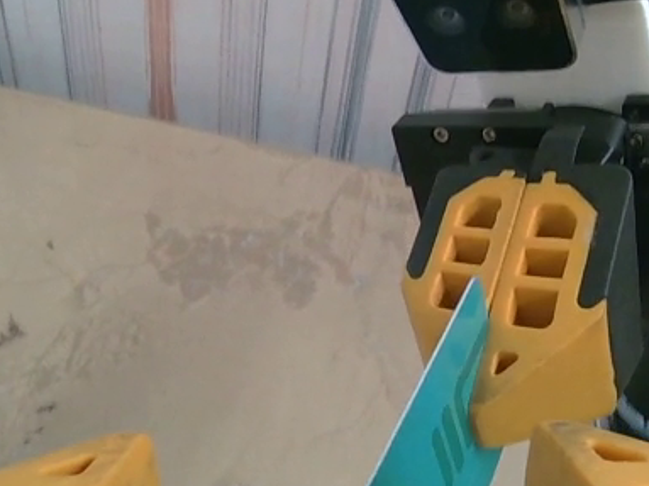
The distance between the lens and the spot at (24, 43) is 775 millimetres.
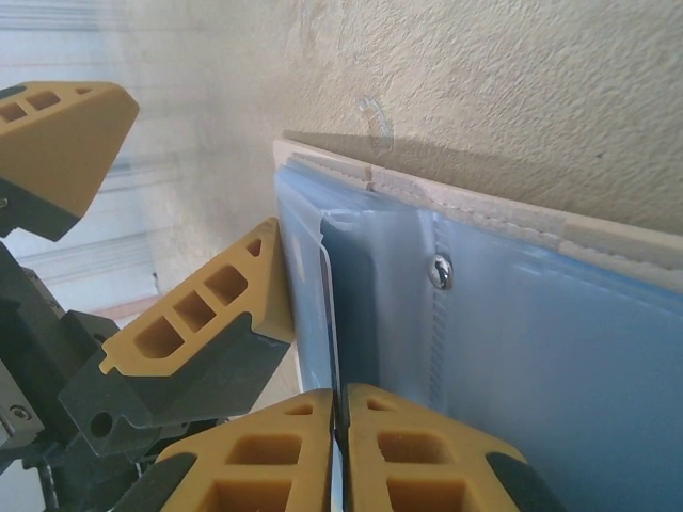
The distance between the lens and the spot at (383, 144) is 94 millimetres.
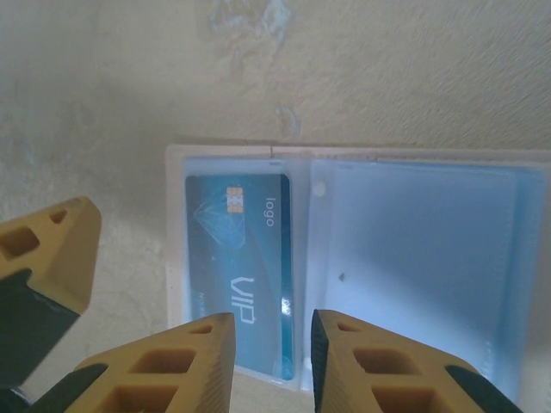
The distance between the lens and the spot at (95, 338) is 233 millimetres.
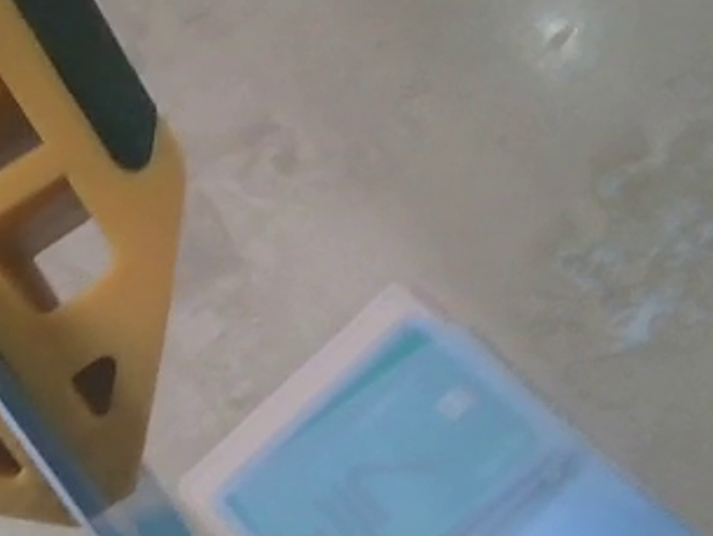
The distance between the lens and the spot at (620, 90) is 360 millimetres.
